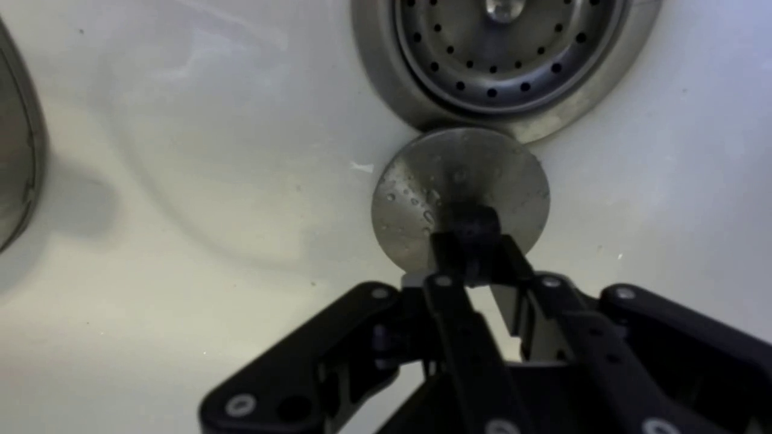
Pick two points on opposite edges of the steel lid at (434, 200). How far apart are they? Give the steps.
Actual size ≈ 7.5 cm
Edge pixels: (371, 212), (547, 179)
Size in pixels = √((547 - 371)² + (212 - 179)²) = 179 px
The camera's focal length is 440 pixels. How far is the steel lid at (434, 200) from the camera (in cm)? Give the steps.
Distance = focal length × actual size / size in pixels = 440 × 7.5 / 179 = 18.4 cm
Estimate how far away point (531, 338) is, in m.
0.124
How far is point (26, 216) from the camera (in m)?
0.188
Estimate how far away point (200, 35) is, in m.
0.156
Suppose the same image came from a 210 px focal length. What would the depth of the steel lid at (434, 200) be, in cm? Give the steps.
Distance = focal length × actual size / size in pixels = 210 × 7.5 / 179 = 8.8 cm
